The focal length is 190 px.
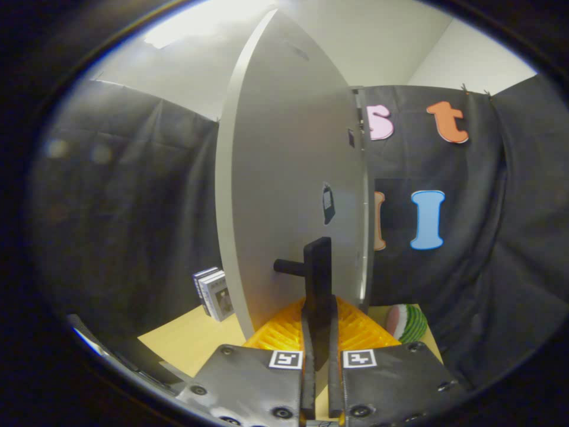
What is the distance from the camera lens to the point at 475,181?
0.51 meters

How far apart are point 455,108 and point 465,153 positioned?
0.27m

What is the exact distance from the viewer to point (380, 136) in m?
0.72

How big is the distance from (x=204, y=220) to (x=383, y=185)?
0.96m

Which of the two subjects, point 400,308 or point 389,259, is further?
point 389,259

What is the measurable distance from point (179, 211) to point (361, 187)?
0.92m

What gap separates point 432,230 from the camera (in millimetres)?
659

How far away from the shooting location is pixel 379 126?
2.364 ft

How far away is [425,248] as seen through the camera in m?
0.68

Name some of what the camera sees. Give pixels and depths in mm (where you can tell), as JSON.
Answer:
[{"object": "table", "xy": [186, 341], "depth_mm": 567}, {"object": "small dark fitting", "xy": [328, 203]}, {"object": "shoe cabinet door", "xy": [293, 196]}]

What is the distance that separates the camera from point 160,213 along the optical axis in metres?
0.84

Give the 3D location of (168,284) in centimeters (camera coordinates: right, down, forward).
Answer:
(-62.5, 39.6, 81.0)

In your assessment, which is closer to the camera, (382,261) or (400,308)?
(400,308)

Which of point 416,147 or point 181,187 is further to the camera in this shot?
point 181,187

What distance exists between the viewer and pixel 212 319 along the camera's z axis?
0.75 metres

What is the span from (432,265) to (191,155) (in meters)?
1.43

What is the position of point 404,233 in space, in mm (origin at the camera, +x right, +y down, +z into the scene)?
(521, 98, 730)

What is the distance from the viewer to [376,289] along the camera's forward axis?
824 millimetres
